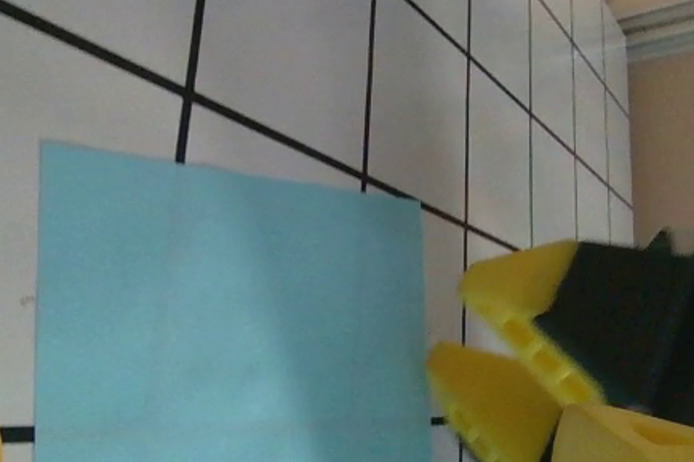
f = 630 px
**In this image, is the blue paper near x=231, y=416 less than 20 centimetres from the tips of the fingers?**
Yes.

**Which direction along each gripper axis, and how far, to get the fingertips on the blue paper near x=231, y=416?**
Left by 1.3 centimetres, down by 7.6 centimetres and forward by 8.0 centimetres.

